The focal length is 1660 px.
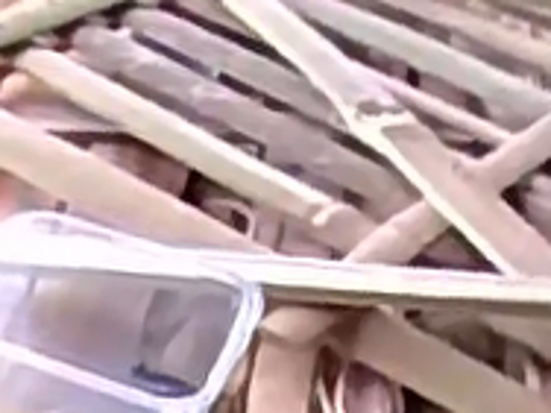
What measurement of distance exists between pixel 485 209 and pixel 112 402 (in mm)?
218

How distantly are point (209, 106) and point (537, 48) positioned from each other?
8.32 inches

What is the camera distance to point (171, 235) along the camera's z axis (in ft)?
2.263

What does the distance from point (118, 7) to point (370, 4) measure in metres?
0.140

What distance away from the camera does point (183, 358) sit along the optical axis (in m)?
0.669

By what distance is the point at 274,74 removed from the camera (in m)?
0.827

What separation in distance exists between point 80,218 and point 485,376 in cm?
17.2

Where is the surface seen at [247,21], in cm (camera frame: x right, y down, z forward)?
(-1.4, -9.5, 85.5)

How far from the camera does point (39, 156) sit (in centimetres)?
73.4

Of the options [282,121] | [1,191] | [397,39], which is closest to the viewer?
[1,191]

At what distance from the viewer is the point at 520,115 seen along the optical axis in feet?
2.747

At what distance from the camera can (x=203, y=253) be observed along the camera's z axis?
2.194 feet

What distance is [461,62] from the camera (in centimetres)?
87.0

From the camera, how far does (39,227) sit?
0.660 m

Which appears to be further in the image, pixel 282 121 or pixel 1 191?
pixel 282 121

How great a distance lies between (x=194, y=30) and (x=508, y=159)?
187 millimetres

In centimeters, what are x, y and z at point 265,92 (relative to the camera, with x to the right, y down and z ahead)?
(-0.5, -5.6, 81.8)

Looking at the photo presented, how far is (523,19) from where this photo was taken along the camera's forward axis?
92.7cm

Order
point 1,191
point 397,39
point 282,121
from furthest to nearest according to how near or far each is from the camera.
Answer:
point 397,39
point 282,121
point 1,191

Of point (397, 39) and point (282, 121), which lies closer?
point (282, 121)

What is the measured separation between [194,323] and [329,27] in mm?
265

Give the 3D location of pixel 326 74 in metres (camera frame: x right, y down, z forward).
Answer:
(0.026, -0.066, 0.825)
